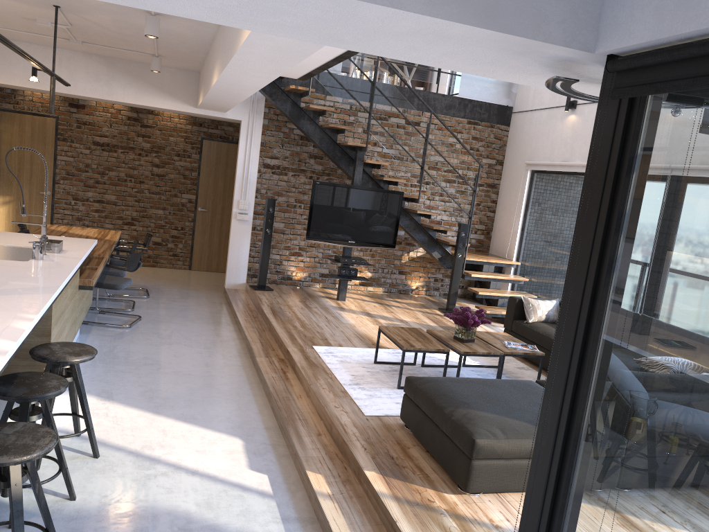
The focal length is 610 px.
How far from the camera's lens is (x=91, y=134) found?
9.17m

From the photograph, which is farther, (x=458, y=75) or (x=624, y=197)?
(x=458, y=75)

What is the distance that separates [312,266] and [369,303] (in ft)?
3.51

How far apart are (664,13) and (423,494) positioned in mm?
2552

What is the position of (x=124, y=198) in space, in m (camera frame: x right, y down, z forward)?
(-3.55, -1.19, 9.47)

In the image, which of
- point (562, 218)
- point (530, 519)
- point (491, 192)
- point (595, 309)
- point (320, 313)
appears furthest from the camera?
point (491, 192)

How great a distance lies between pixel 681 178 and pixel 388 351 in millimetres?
4431

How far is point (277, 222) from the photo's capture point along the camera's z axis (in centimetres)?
845

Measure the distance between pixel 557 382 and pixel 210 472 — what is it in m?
2.34

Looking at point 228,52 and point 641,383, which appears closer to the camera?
point 641,383

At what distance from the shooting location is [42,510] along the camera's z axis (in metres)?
2.57

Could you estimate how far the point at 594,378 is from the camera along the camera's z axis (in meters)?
1.92

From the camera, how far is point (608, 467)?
1.83 m

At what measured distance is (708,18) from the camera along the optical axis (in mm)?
1410

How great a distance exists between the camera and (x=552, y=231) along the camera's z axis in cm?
812

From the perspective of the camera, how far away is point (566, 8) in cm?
173

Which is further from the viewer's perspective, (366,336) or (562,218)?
(562,218)

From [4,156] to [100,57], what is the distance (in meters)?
2.62

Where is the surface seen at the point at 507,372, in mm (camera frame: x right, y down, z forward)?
(1433, 909, 5763)

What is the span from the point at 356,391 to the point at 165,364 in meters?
1.79

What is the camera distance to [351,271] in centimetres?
792

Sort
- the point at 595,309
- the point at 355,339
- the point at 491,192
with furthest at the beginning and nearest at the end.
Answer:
the point at 491,192 > the point at 355,339 > the point at 595,309

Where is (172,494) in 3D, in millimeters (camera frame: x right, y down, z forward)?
(-990, 1187, 3333)
